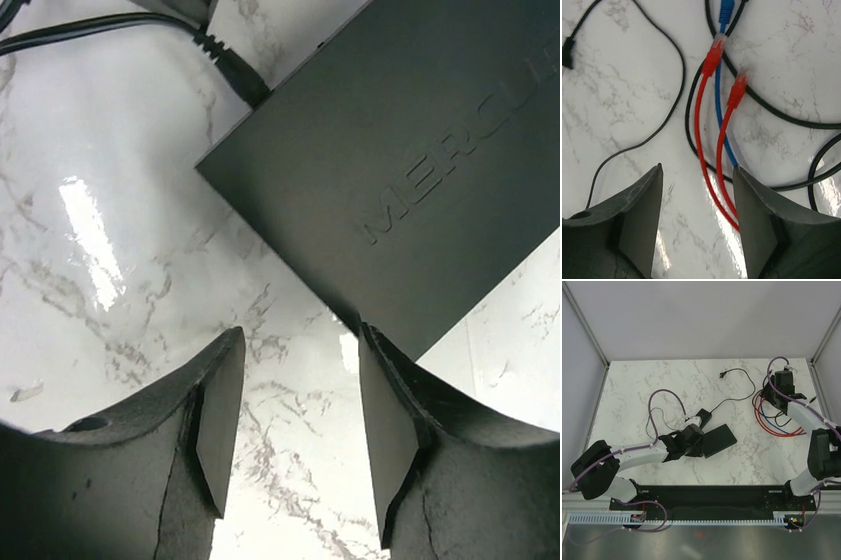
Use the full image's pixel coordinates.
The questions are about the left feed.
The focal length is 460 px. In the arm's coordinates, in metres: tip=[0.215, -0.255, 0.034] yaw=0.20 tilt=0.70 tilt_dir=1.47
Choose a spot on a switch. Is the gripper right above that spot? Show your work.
Switch: at (437, 152)
Going straight down, the gripper lands at: (283, 316)
Gap right in the picture ≈ 0.045 m
Gap up in the picture ≈ 0.059 m
Picture right, in the arm's axes = (cos(yaw), sin(yaw)) = (cos(0.20), sin(0.20)) = (0.980, 0.199)
Picture up, in the arm's axes = (-sin(yaw), cos(yaw)) = (-0.199, 0.980)
Move = gap right × picture right + gap up × picture up = 0.045 × (0.980, 0.199) + 0.059 × (-0.199, 0.980) = (0.032, 0.067) m
Goal = tip + move = (0.215, -0.255) + (0.032, 0.067) = (0.247, -0.188) m
Distance to move = √(0.032² + 0.067²) = 0.074 m
Lined up (within 0.02 m)? 0.074 ≥ 0.02, so no
